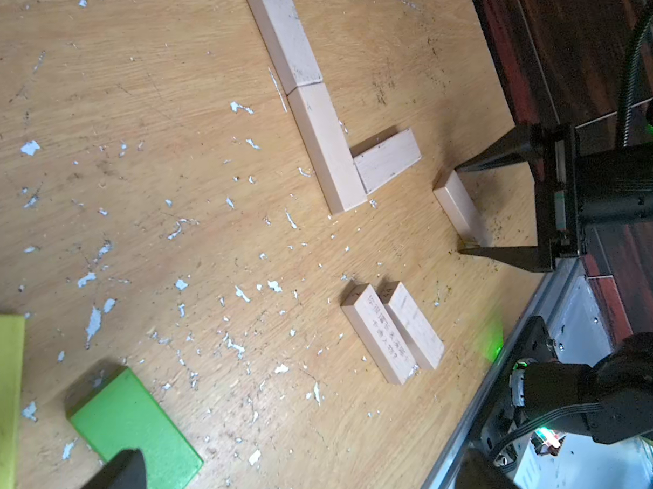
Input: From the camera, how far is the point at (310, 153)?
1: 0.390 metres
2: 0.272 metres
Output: 2
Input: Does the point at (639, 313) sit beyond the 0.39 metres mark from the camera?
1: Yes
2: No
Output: 1
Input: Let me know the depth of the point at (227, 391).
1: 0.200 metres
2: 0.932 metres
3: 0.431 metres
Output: 1
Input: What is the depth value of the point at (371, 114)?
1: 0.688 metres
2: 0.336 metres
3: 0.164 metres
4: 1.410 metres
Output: 2
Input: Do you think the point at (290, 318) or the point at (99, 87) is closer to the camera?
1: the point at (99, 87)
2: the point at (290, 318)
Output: 1
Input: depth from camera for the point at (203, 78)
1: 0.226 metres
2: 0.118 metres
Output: 1
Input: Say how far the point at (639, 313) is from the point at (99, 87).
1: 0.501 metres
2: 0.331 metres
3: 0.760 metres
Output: 3
